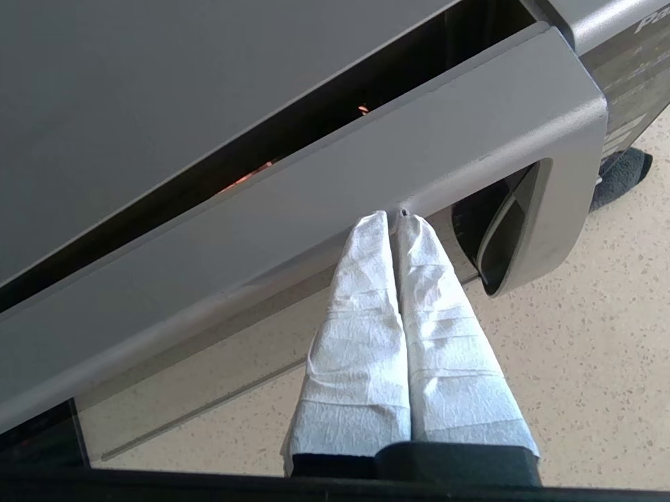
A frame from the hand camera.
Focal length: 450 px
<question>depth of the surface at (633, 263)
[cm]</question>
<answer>34.9 cm</answer>
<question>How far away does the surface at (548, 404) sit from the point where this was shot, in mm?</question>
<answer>345 mm</answer>
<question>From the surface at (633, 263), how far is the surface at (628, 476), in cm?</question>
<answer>16.1 cm</answer>
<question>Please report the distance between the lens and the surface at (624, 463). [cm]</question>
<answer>32.6 cm</answer>
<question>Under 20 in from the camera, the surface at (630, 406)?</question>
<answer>yes</answer>
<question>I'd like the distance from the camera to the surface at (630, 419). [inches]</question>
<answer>13.0 in</answer>
